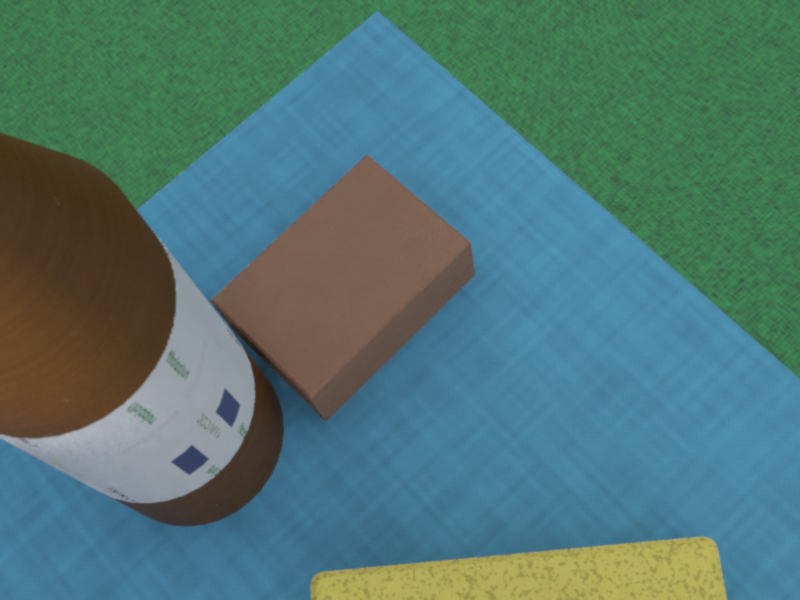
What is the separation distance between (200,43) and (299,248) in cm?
99.2

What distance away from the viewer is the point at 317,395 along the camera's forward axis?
0.335 metres

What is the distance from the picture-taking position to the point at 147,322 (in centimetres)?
23.6

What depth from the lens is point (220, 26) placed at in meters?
1.286

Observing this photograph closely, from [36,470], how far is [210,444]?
98 mm

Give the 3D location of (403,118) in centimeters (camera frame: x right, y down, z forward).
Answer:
(0.1, -6.5, 39.6)

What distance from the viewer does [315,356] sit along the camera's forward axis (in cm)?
33.7

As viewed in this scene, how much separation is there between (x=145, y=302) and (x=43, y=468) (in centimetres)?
15.5

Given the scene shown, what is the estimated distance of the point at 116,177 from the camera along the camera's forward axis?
48.37 inches

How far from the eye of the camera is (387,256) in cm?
34.6

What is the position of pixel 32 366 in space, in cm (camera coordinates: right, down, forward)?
(-7.2, 1.3, 21.6)

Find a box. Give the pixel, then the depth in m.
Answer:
(346, 286), 0.344 m

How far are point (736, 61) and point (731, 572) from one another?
964mm

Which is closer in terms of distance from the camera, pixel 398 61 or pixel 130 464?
pixel 130 464

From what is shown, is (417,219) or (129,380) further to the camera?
(417,219)

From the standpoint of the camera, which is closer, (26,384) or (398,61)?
(26,384)

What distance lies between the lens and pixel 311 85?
15.96 inches

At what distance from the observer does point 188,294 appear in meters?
0.265
